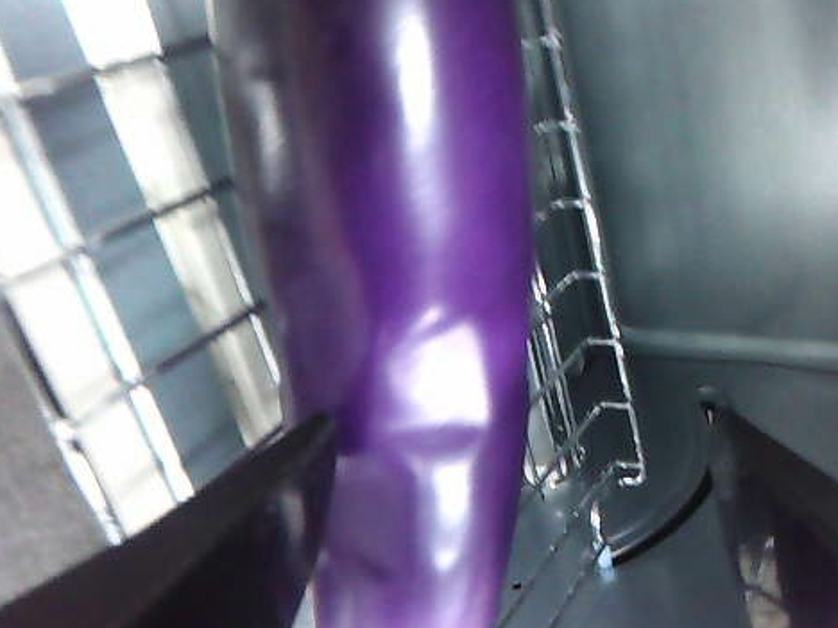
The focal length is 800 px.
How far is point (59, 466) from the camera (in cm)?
19.0
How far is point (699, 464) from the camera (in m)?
0.302
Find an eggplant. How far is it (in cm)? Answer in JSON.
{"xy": [360, 9], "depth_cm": 10.3}
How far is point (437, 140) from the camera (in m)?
0.108
